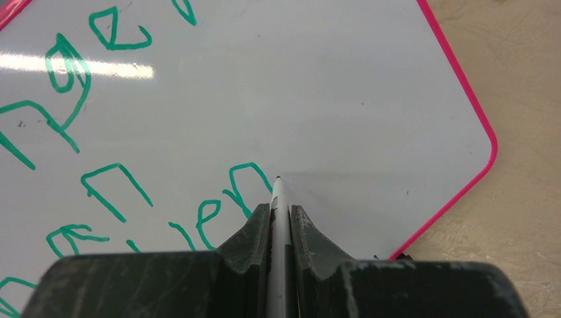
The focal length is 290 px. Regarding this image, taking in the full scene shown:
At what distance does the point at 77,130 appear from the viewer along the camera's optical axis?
16.2cm

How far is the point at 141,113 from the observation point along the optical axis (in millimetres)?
168

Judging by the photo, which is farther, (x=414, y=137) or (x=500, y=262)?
(x=500, y=262)

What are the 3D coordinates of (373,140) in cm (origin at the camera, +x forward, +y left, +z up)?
(21.5, -6.5, 1.7)

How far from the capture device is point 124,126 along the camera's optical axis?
16.8 cm

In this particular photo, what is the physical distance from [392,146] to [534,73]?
181 mm

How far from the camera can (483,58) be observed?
0.292 meters

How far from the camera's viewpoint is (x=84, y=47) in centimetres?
15.2

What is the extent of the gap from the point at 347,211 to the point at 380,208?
28mm

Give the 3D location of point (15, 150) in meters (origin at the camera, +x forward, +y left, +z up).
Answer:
(0.157, 0.150, 0.007)

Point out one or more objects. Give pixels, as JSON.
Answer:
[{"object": "marker", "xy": [278, 192]}]

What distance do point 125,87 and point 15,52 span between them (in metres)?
0.052

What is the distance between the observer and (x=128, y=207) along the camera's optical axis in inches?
7.17

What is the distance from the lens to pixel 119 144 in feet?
0.557

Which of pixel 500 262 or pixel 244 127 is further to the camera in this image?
pixel 500 262

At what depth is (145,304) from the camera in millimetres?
31

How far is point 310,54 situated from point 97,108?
0.130 metres

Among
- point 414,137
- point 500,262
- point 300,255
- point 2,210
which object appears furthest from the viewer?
point 500,262
